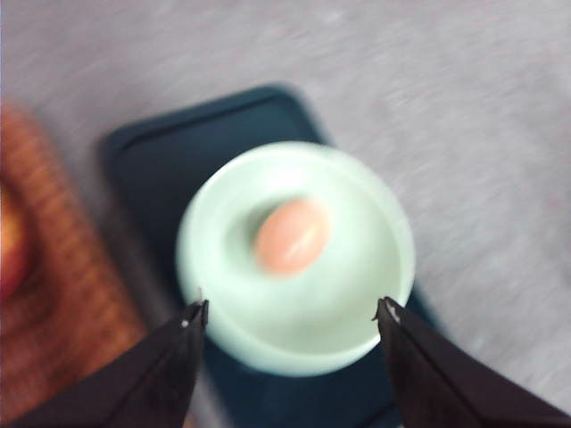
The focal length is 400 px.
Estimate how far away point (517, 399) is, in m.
0.075
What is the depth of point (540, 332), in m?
0.333
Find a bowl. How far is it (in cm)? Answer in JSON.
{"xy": [302, 325], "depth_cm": 26.6}
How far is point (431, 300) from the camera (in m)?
0.319
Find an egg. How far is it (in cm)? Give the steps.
Location: (292, 238)
Edges: (263, 267), (323, 206)
Apparent span = sqrt((323 - 263)^2 + (267 - 206)^2) = 86 px
True span: about 6.2 cm
Distance from the camera = focal length * true span / apparent span = 400 * 6.2 / 86 = 28.8 cm
